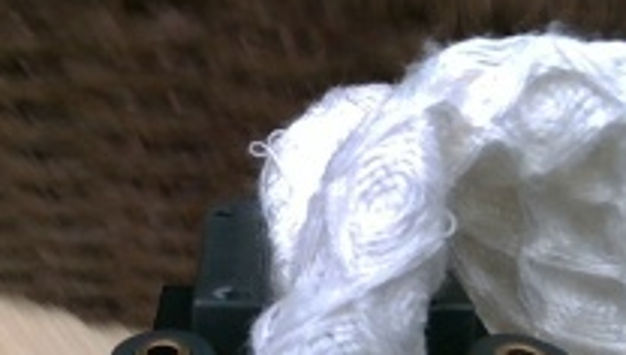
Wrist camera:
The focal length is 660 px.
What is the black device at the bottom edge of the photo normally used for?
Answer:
It is a gripper, used for grasping and holding things.
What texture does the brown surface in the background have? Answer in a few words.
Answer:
Rough, with a woven look
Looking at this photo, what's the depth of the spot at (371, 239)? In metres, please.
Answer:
0.067
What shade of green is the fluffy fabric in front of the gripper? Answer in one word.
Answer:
White
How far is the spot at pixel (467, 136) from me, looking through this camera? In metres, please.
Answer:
0.074
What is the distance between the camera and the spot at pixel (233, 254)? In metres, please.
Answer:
0.087
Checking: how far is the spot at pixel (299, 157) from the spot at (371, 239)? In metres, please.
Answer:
0.022
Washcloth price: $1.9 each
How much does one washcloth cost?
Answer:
One washcloth costs $1.9.
